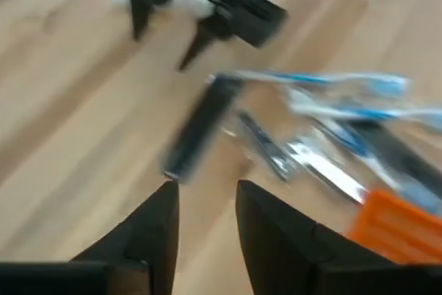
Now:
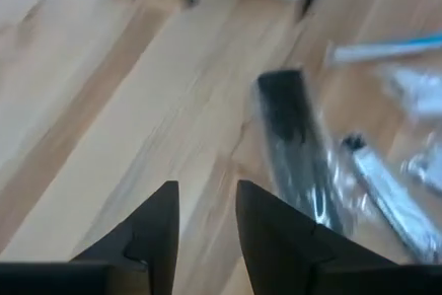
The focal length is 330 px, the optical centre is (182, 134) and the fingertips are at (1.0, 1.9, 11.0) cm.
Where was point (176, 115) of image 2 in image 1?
[154, 96]
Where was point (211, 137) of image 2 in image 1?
[174, 112]
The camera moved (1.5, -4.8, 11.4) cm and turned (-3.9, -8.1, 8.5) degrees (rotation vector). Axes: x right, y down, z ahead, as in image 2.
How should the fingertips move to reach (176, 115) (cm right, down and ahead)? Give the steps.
In image 1: (154, 96)
Lens distortion: small
With the camera's turn undone = (154, 96) rotated by (3.9, 8.1, -8.5) degrees = (194, 74)
Parallax in y = 74 - 115 = -41 px
Pixels from centre = 74 - 134 = -60 px
Depth = (focal length * move down - pixels from centre * move ahead) / parallax = (330 * (-4.8) - (-60) * 11.4) / (-41) = (-1584 - (-684)) / (-41) = -900 / (-41) = 22.0 cm
Right of the camera = (x - centre x) * depth / focal length = (176 - 182) * 22.0 / 330 = -0.4 cm
Down from the camera = (y - centre y) * depth / focal length = (115 - 134) * 22.0 / 330 = -1.3 cm
Offset = (right, down, depth) - fingertips = (-0.4, -1.3, 22.0) - (1.0, 1.9, 11.0) = (-1.4, -3.2, 11.0) cm
Between the fingers? no
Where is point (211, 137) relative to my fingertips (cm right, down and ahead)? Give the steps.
In image 1: (174, 112)
Lens distortion: small
With the camera's turn undone = (174, 112) rotated by (3.9, 8.1, -8.5) degrees = (216, 87)
Parallax in y = 87 - 137 = -50 px
Pixels from centre = 87 - 134 = -47 px
Depth = (focal length * move down - pixels from centre * move ahead) / parallax = (330 * (-4.8) - (-47) * 11.4) / (-50) = (-1584 - (-535.8)) / (-50) = -1048.2 / (-50) = 21.0 cm
Right of the camera = (x - centre x) * depth / focal length = (211 - 182) * 21.0 / 330 = 1.8 cm
Down from the camera = (y - centre y) * depth / focal length = (137 - 134) * 21.0 / 330 = 0.2 cm
Offset = (right, down, depth) - fingertips = (1.8, 0.2, 21.0) - (1.0, 1.9, 11.0) = (0.8, -1.7, 10.0) cm
Between the fingers? no
